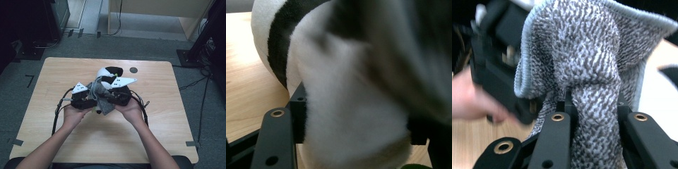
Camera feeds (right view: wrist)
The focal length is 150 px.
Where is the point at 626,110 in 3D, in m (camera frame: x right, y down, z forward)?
(0.030, 0.013, 0.074)

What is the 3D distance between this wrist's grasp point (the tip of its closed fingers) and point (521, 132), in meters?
0.205

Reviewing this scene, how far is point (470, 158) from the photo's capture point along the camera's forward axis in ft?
0.840

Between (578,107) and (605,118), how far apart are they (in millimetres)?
13

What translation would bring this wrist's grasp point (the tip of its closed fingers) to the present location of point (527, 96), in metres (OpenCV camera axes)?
(-0.045, 0.002, 0.000)

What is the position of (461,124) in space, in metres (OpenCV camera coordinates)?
(-0.194, 0.075, 0.304)

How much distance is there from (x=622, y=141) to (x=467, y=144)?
11.43 inches

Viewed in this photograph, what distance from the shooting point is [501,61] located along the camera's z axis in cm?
12.3

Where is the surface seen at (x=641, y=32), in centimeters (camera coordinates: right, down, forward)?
(4.0, -2.7, 7.7)

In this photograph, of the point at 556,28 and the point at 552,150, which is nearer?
the point at 552,150

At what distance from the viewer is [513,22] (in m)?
0.108

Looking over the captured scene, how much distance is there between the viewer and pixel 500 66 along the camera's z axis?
120mm

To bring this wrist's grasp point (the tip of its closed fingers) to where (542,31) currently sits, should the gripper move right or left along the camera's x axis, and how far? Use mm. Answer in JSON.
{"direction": "left", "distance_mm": 29}

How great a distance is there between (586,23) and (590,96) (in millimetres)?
33

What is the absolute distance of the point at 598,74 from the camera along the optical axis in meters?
0.068

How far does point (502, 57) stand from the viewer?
0.126m

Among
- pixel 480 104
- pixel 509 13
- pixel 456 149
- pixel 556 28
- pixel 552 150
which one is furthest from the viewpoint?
pixel 456 149

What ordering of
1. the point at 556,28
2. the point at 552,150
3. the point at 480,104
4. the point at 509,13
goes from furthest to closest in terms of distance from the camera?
1. the point at 480,104
2. the point at 509,13
3. the point at 556,28
4. the point at 552,150

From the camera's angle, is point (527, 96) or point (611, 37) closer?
point (611, 37)

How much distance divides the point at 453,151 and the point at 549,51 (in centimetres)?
28.6

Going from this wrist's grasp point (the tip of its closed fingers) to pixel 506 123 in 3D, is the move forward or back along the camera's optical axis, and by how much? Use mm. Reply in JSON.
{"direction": "forward", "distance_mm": 183}

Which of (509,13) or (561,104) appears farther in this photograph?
(509,13)

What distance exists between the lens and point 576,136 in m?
0.070

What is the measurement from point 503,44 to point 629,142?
114mm

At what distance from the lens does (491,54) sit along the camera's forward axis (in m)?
0.123

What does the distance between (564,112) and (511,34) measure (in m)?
0.071

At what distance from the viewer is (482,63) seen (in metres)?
0.117
